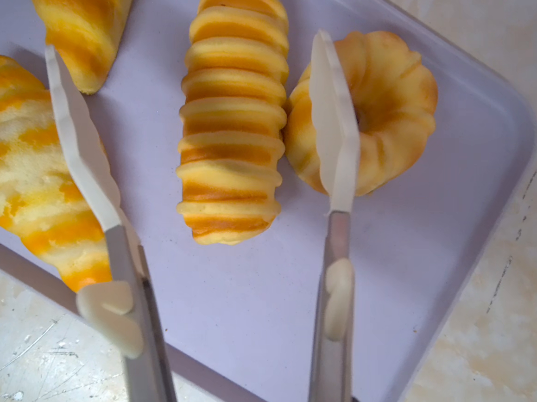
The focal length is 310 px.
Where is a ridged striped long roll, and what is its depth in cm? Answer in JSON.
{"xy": [231, 147], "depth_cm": 18.6}
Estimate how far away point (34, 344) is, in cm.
22.1
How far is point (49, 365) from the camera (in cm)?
22.2
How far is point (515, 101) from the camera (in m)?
0.221
